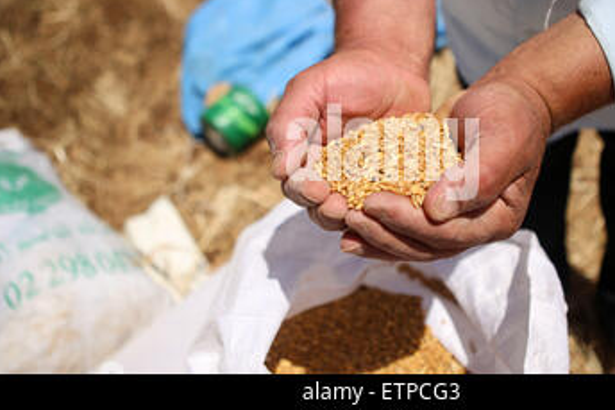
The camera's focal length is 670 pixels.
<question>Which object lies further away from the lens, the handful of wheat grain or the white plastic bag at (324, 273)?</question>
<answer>white plastic bag</answer>
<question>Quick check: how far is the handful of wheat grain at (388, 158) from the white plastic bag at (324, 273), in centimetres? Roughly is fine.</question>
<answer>16</answer>
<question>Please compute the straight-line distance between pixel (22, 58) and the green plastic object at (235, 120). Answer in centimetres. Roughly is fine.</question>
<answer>41</answer>
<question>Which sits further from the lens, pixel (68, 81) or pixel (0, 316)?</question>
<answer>pixel (68, 81)</answer>
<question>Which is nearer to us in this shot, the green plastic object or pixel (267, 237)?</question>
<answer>pixel (267, 237)</answer>
